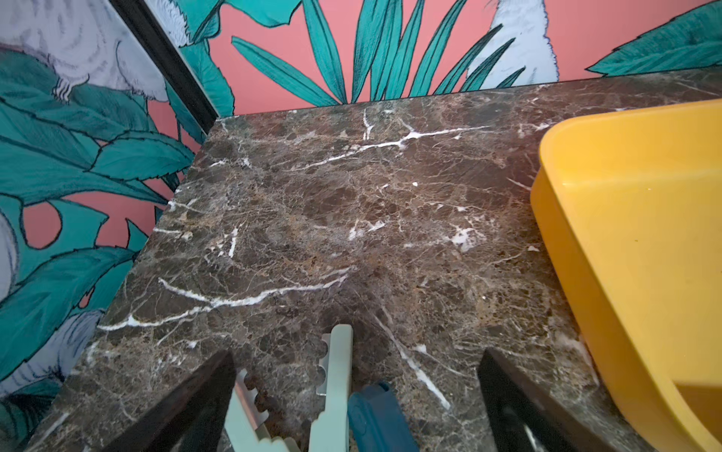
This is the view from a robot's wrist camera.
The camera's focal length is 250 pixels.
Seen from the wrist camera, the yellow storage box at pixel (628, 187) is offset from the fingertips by 27.9cm to the right.
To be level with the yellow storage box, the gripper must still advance 18.1cm.
